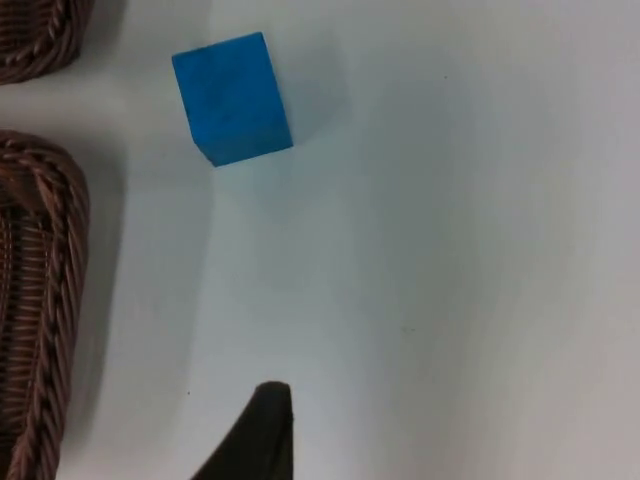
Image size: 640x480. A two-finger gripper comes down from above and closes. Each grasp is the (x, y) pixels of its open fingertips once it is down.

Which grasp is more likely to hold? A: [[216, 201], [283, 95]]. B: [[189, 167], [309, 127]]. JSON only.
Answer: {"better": "B", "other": "finger_hits_object"}

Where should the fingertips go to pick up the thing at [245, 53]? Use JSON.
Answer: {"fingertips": [[177, 126], [300, 92]]}

